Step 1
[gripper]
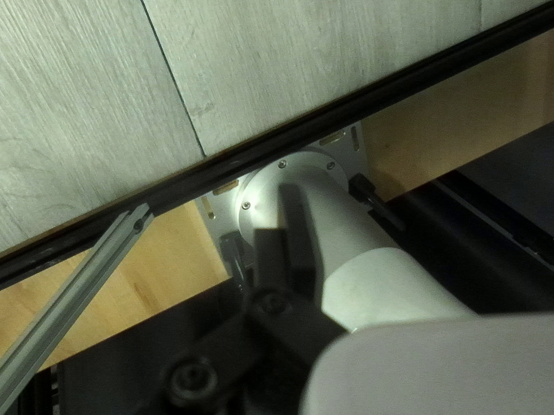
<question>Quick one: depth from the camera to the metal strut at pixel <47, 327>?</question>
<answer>0.383 meters or so.</answer>
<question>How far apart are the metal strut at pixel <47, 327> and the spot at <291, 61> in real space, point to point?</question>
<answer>roughly 0.302 meters</answer>
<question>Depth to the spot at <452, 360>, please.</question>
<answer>I'd say 0.080 meters.</answer>
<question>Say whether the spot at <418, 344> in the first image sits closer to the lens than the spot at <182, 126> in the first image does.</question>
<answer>Yes.</answer>
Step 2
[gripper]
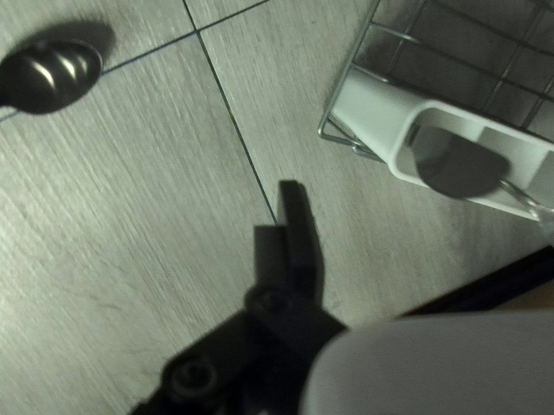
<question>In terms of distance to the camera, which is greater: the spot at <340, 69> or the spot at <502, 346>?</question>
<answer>My answer is the spot at <340, 69>.</answer>
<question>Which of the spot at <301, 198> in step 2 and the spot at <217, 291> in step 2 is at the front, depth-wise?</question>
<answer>The spot at <301, 198> in step 2, it seems.</answer>
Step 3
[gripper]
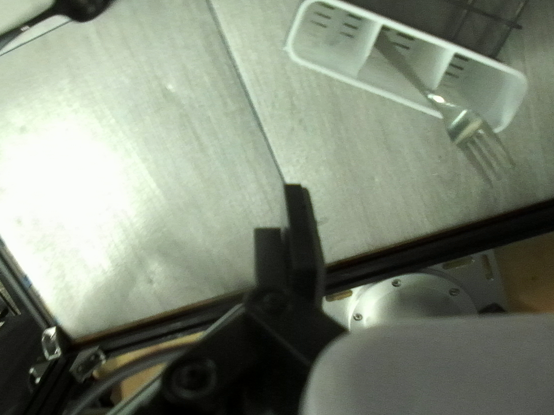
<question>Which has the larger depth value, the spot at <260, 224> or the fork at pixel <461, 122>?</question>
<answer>The spot at <260, 224> is further away.</answer>
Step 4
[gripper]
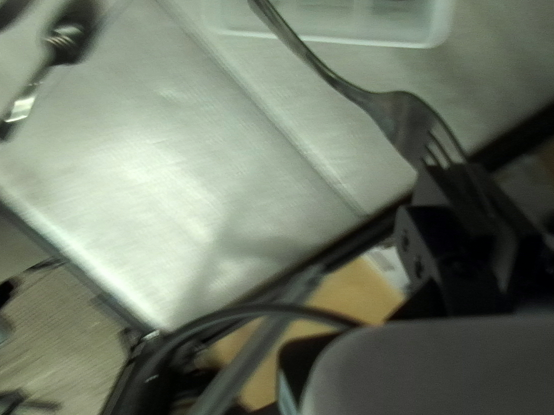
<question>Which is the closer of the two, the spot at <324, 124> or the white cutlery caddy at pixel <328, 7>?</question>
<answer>The white cutlery caddy at pixel <328, 7>, by the look of it.</answer>
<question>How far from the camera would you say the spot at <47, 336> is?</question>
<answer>Somewhere near 1.995 meters.</answer>
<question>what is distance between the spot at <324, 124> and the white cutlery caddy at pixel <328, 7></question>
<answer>Estimated: 0.146 meters.</answer>
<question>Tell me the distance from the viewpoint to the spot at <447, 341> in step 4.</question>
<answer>Estimated at 0.083 meters.</answer>
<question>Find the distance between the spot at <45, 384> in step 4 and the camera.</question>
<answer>Estimated at 2.155 meters.</answer>
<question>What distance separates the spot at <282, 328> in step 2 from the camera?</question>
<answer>Roughly 0.103 meters from the viewpoint.</answer>
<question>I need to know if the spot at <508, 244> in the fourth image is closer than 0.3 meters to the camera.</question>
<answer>Yes.</answer>
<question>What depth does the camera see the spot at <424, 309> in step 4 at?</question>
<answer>Roughly 0.114 meters from the viewpoint.</answer>
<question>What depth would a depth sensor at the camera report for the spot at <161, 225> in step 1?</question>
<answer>Depth: 0.510 meters.</answer>
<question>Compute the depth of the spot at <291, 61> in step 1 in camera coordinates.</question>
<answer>0.469 meters.</answer>
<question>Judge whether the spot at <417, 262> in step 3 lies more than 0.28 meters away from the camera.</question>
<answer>Yes.</answer>
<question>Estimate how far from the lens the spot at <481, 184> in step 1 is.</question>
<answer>0.933 meters.</answer>
